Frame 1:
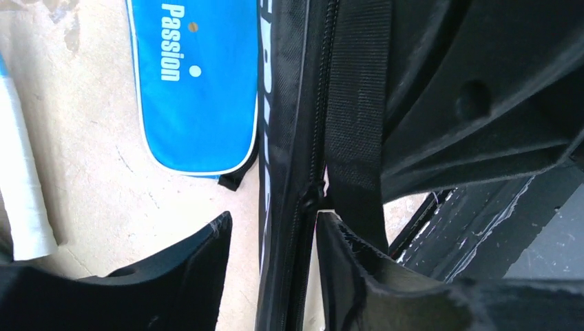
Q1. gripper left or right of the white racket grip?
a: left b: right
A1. b

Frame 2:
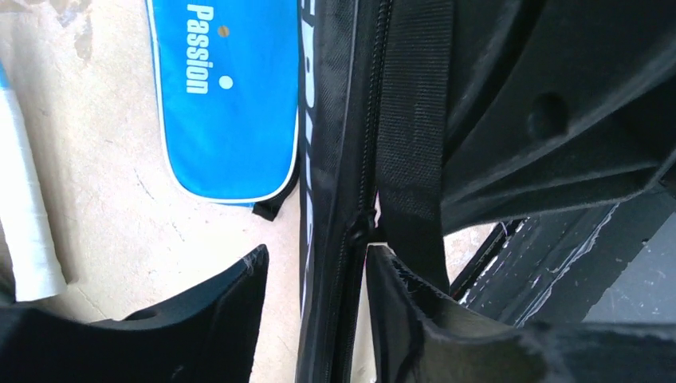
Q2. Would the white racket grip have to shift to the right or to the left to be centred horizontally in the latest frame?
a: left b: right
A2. b

